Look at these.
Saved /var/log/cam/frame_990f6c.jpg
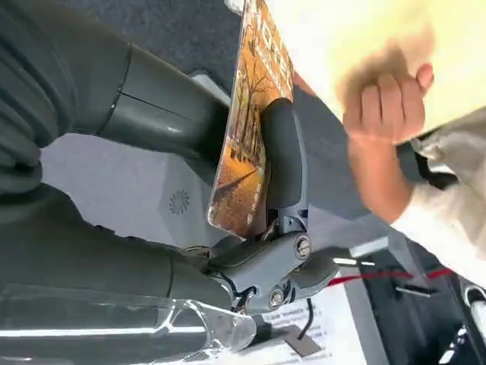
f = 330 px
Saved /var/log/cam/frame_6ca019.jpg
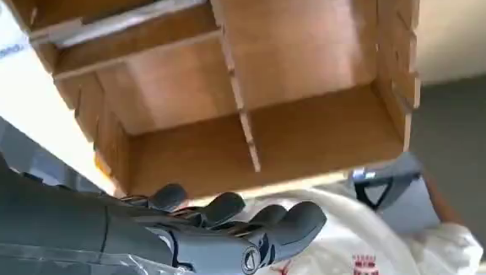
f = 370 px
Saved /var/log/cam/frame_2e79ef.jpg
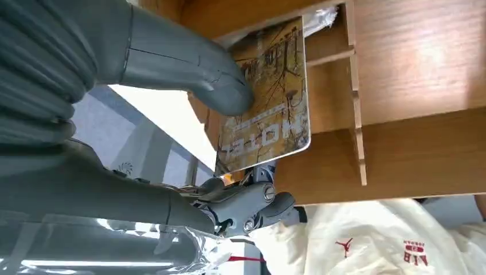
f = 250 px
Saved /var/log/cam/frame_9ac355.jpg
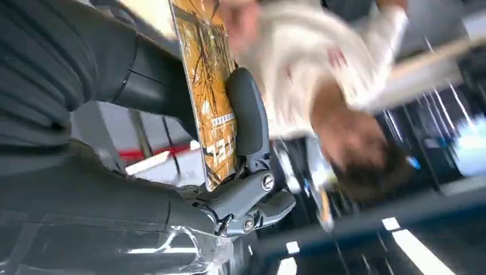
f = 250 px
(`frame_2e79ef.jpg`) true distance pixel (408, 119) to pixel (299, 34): 131 millimeters.
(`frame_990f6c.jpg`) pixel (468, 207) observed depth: 606 millimeters.
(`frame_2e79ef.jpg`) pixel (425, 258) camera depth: 669 millimeters.
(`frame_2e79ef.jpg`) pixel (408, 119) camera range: 190 millimeters.
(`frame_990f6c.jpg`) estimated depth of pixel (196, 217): 1228 millimeters.
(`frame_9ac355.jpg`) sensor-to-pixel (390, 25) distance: 806 millimeters.
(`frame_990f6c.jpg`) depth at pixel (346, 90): 404 millimeters.
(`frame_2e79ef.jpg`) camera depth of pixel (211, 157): 448 millimeters.
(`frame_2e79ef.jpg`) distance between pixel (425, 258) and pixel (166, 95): 794 millimeters.
